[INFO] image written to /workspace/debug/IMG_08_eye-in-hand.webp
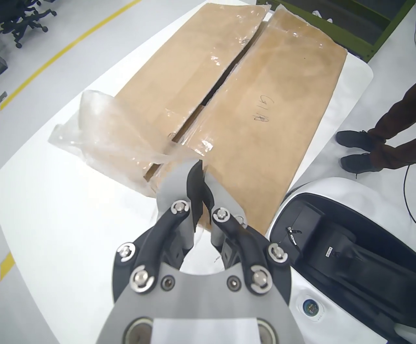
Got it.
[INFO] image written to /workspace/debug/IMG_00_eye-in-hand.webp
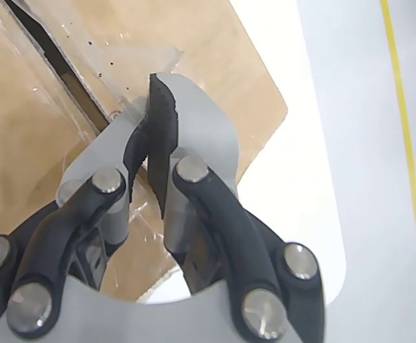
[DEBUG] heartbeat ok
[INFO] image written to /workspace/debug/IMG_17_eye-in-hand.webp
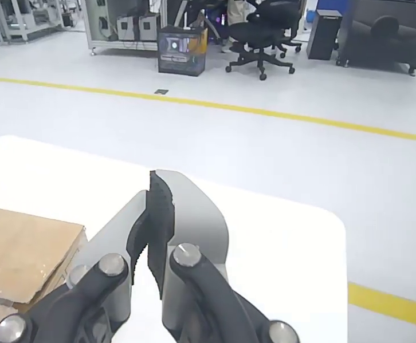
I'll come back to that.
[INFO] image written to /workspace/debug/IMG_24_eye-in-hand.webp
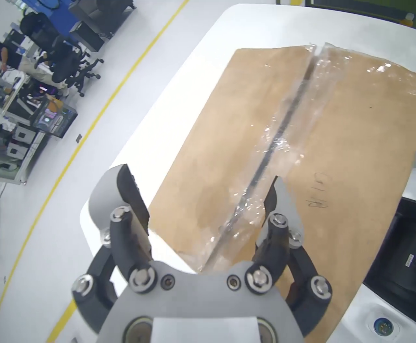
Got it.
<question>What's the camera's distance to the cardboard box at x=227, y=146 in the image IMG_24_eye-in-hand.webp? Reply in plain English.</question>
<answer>It's about 20.0 centimeters away.</answer>
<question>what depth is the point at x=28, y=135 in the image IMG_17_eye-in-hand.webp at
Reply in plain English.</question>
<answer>Looks like 193.7 centimeters.</answer>
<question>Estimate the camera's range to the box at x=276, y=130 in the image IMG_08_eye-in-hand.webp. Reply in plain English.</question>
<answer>I'd estimate 16.6 centimeters.</answer>
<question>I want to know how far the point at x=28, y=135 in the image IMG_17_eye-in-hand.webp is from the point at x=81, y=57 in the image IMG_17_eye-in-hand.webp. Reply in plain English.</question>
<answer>Around 204.1 centimeters, point to point.</answer>
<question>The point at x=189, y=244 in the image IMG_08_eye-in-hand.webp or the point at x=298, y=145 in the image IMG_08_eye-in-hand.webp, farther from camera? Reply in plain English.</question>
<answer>The point at x=298, y=145 in the image IMG_08_eye-in-hand.webp, it's more distant.</answer>
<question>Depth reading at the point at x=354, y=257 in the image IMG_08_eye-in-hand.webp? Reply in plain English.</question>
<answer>Close to 53.1 centimeters.</answer>
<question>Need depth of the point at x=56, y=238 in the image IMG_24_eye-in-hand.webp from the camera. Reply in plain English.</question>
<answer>It's about 167.8 centimeters away.</answer>
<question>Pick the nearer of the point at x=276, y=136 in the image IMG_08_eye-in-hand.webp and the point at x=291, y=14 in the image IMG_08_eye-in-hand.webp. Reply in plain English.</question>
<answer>The point at x=276, y=136 in the image IMG_08_eye-in-hand.webp is nearer the lens.</answer>
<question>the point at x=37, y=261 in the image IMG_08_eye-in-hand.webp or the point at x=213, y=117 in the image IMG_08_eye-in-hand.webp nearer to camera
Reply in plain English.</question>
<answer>The point at x=213, y=117 in the image IMG_08_eye-in-hand.webp is nearer the lens.</answer>
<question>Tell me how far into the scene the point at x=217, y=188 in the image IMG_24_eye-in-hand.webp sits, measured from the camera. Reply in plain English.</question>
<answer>Approximately 19.2 centimeters.</answer>
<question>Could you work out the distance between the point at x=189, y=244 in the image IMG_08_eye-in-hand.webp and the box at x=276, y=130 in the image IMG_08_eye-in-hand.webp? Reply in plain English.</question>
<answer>Approximately 14.4 centimeters.</answer>
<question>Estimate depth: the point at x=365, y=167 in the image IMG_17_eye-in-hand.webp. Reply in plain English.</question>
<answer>That's 188.5 centimeters.</answer>
